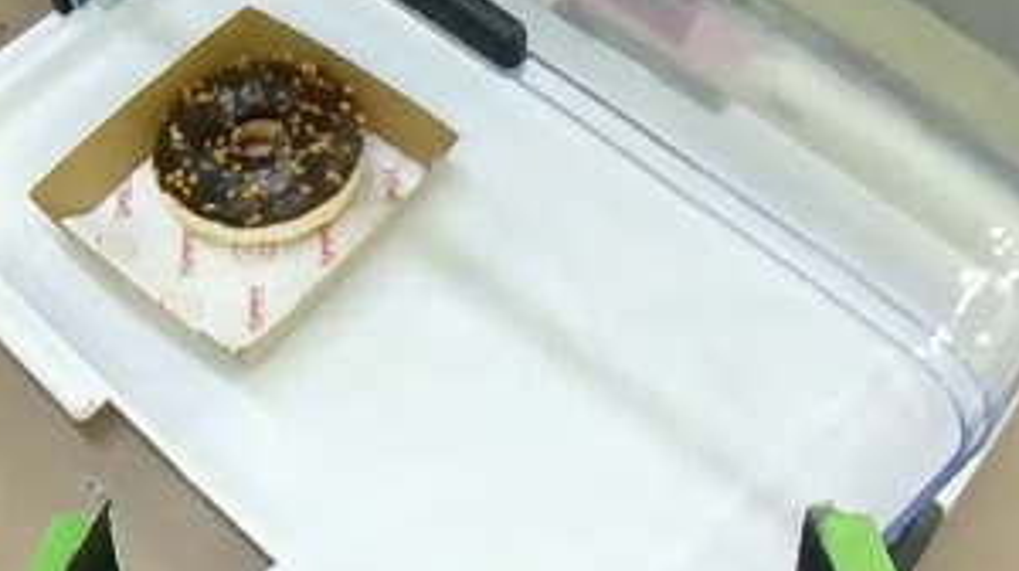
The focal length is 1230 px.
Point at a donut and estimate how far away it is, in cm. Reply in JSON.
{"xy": [263, 137], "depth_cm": 53.7}
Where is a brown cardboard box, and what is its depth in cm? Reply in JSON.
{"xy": [96, 171], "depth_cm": 53.5}
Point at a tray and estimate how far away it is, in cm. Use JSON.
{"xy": [524, 528], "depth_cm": 46.0}
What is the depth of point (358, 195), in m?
0.54
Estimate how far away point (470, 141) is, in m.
0.57
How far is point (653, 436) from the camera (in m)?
0.48
